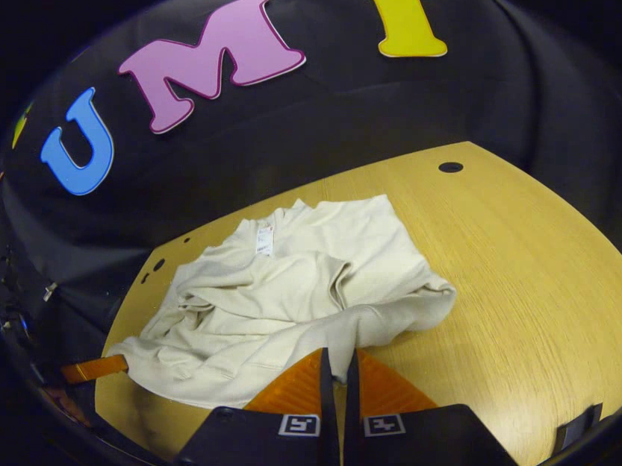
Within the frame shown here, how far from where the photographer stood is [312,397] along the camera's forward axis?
0.07 metres

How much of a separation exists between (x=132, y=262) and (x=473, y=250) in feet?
3.48

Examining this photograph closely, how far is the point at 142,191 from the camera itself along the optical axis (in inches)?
21.87

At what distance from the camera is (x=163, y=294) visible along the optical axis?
0.49m

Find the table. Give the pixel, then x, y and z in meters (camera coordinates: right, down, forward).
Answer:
(523, 272), at (0.261, 0.050, 0.204)

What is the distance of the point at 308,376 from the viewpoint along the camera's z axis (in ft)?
0.31

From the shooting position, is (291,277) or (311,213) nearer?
(291,277)

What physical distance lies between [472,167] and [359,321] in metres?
0.50

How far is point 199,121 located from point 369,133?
1.295 ft

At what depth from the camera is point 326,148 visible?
1.795ft

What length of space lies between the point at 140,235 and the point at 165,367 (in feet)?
2.12

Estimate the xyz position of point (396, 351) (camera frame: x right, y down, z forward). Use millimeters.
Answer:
(88, 140, 209)

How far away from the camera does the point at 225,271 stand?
1.273 feet

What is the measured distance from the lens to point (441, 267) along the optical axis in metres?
0.27

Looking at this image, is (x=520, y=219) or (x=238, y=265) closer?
(x=520, y=219)

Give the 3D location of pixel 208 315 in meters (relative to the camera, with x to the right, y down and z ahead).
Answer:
(-0.177, 0.154, 0.358)

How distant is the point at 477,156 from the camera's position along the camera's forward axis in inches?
17.95

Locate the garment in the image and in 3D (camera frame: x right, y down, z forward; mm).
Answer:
(284, 294), at (-36, 91, 303)

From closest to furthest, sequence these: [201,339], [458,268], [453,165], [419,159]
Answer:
[458,268] < [201,339] < [453,165] < [419,159]
